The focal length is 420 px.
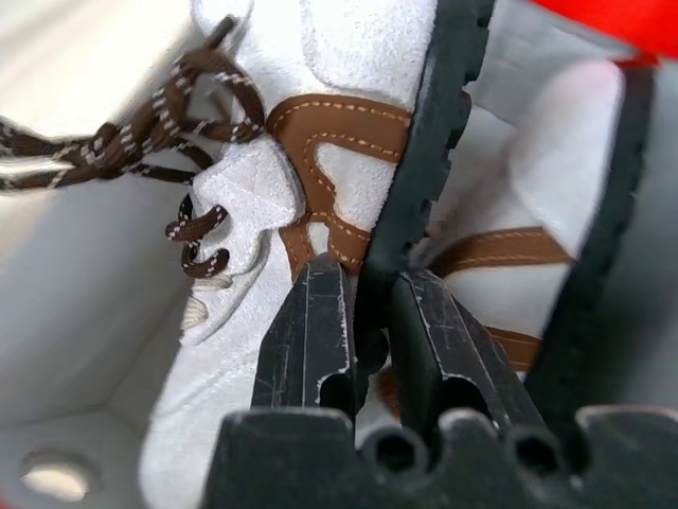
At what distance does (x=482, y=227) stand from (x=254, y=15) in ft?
0.267

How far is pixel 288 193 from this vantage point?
100 mm

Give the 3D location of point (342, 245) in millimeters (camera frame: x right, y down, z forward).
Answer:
(2, -2, 99)

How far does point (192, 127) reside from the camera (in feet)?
0.319

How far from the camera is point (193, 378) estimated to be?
0.122 m

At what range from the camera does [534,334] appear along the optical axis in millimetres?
114

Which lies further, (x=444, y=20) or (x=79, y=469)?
(x=79, y=469)

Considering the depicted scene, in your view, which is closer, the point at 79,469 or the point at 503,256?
the point at 503,256

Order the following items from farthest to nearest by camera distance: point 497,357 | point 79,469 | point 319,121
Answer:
point 79,469 → point 319,121 → point 497,357

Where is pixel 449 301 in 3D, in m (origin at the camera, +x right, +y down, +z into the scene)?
(0.023, 0.010, 0.084)

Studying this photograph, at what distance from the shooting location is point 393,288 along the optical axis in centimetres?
9.8

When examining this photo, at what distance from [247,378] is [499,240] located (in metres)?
0.080

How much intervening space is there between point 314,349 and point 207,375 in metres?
0.067

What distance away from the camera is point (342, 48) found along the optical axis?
88 millimetres

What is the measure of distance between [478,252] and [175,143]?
0.085 metres

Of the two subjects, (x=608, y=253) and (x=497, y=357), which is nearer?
(x=497, y=357)

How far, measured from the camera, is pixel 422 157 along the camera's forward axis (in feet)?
0.298

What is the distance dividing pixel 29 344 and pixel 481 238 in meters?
0.172

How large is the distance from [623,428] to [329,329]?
43 mm

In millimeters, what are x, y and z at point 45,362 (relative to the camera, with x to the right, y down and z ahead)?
(-113, 42, 161)

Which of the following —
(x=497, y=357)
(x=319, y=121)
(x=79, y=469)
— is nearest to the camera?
(x=497, y=357)

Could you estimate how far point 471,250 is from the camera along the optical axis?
0.393 ft

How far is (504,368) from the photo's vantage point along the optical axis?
0.220ft
